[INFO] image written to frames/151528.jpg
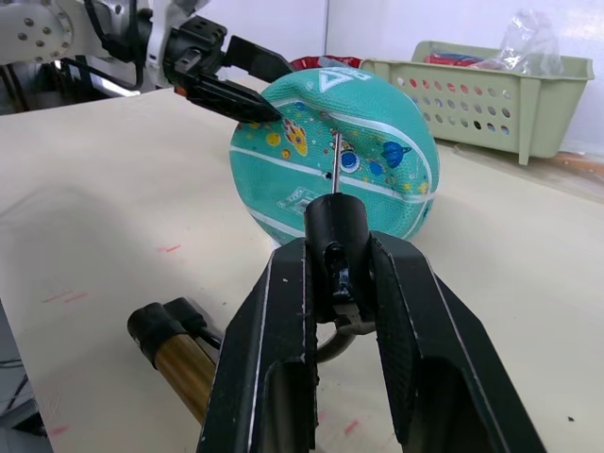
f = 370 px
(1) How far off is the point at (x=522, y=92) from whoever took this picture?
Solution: ~18.5 inches
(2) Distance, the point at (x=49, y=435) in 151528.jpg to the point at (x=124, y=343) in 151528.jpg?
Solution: ~2.5 inches
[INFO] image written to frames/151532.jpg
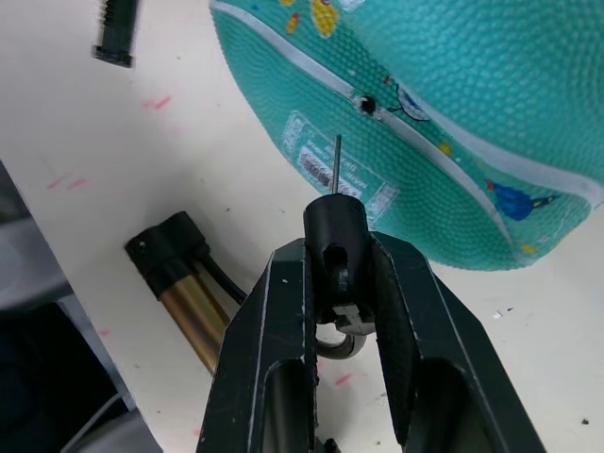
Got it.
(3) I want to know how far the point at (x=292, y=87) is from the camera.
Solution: ~6.1 inches
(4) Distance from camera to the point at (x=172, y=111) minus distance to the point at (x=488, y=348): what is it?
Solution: ~7.8 inches
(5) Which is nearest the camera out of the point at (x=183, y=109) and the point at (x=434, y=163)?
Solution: the point at (x=434, y=163)
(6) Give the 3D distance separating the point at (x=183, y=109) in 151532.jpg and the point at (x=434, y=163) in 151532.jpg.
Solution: ~7.6 inches
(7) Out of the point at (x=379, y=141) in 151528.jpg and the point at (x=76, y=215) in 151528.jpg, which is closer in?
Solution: the point at (x=379, y=141) in 151528.jpg
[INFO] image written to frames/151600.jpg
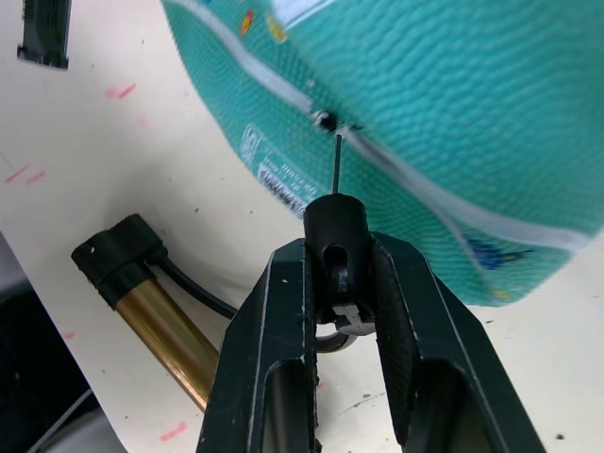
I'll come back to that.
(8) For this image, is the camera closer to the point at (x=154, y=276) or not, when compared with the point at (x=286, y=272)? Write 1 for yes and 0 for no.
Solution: 0
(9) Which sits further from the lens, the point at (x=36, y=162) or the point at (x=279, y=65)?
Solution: the point at (x=36, y=162)
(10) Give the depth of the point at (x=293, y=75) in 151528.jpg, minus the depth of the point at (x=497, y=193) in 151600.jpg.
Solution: 8.3 inches
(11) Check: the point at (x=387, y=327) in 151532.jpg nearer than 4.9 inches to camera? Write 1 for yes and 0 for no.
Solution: 1
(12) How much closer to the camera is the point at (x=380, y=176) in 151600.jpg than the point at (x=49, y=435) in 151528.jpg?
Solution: 3.4 inches
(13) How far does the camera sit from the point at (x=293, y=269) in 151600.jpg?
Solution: ~3.1 inches
